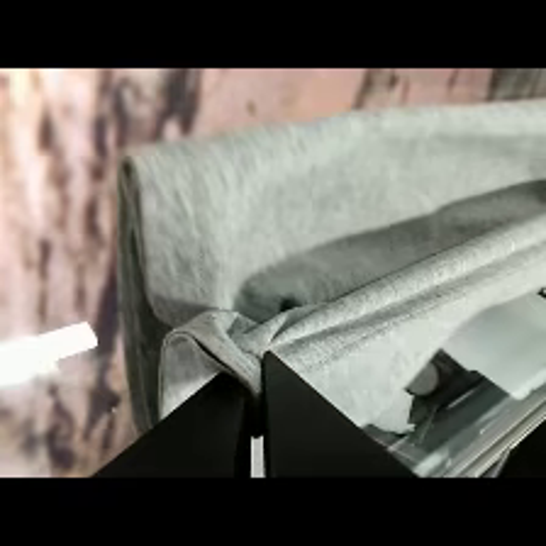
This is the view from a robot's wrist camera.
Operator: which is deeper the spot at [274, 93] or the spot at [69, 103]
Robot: The spot at [274, 93] is the more distant one.
